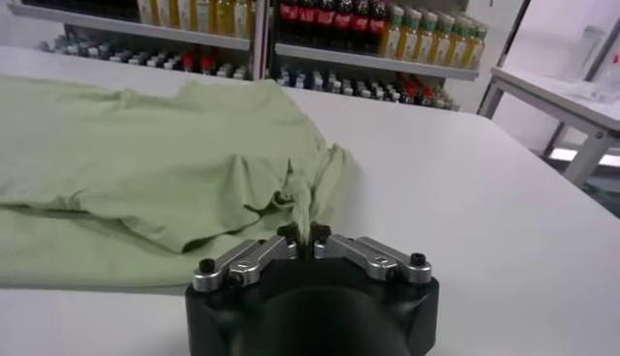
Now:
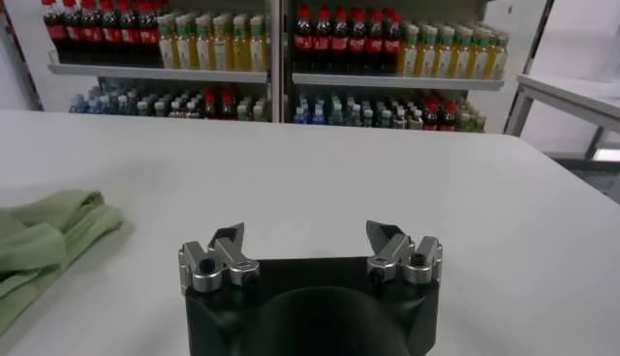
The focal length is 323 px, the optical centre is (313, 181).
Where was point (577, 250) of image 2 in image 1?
[527, 209]
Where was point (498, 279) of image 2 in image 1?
[458, 225]
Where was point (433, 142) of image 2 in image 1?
[410, 114]
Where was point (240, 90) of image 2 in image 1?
[221, 56]
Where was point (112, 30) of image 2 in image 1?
out of view
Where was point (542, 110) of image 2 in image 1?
[511, 104]
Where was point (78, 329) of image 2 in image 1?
[67, 238]
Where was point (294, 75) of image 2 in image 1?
[278, 46]
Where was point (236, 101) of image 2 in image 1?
[216, 66]
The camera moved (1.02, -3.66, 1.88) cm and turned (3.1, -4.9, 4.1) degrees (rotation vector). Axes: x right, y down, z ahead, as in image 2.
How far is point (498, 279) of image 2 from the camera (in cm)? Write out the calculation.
Same point in image 1: (458, 225)
Lens distortion: small
Without the rotation = (458, 225) rotated by (-3.1, 4.9, -4.1) degrees = (498, 233)
Parallax in y = 233 - 279 = -46 px
Pixels from centre = 233 - 181 = 52 px
Depth = (focal length · move down - pixels from centre · move ahead) / parallax = (323 · (-3.66) - 52 · 1.88) / (-46) = (-1182.18 - 97.76) / (-46) = -1279.94 / (-46) = 27.8 cm
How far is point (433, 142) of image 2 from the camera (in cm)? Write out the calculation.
Same point in image 1: (410, 114)
Lens distortion: small
Without the rotation = (410, 114) rotated by (-3.1, 4.9, -4.1) degrees = (435, 122)
Parallax in y = 122 - 142 = -20 px
Pixels from centre = 122 - 181 = -59 px
Depth = (focal length · move down - pixels from centre · move ahead) / parallax = (323 · (-3.66) - (-59) · 1.88) / (-20) = (-1182.18 - (-110.92)) / (-20) = -1071.26 / (-20) = 53.6 cm
